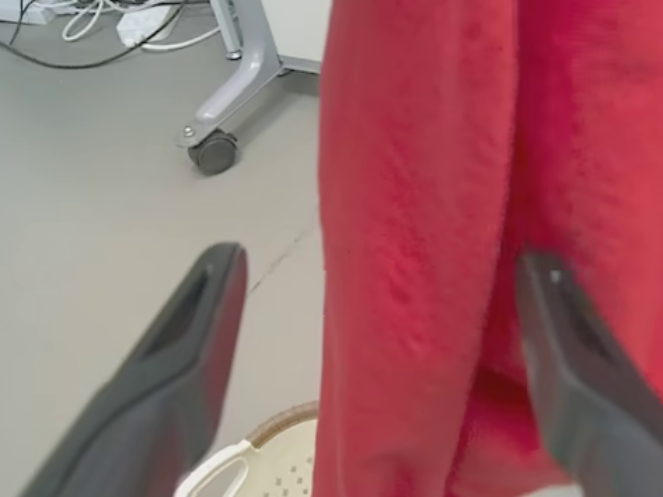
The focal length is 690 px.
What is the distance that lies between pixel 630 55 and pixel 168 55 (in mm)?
1215

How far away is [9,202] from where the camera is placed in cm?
100.1

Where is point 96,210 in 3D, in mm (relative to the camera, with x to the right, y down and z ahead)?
(-313, -51, 945)

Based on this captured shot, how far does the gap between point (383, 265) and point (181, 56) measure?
3.867 ft

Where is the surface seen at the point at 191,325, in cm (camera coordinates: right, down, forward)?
(-1.8, 1.0, 9.0)

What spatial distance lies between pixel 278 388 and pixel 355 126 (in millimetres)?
599

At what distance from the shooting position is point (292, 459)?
48.4 centimetres

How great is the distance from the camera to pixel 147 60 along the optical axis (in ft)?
4.002

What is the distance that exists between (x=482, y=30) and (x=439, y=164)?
0.065 feet

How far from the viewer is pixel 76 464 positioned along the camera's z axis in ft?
0.236

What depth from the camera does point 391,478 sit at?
0.127 meters

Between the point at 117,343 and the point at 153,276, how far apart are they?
9.6 cm

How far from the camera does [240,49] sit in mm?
1167

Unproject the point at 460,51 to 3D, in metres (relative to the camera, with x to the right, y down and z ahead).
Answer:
(0.017, -0.027, 0.091)

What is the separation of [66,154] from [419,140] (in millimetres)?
1049

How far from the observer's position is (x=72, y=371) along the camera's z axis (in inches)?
29.63

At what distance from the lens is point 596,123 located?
0.097 m

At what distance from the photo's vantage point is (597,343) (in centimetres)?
8.3
